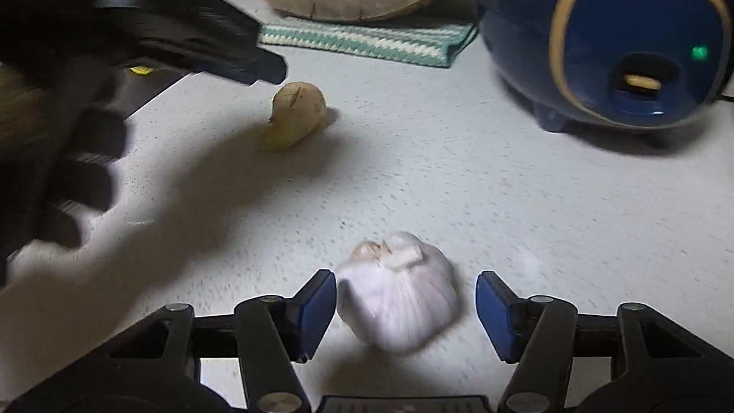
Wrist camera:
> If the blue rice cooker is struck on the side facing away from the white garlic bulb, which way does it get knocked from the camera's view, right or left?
left
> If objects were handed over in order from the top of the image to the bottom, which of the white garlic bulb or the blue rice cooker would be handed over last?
the white garlic bulb
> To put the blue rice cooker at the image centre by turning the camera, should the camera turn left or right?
right
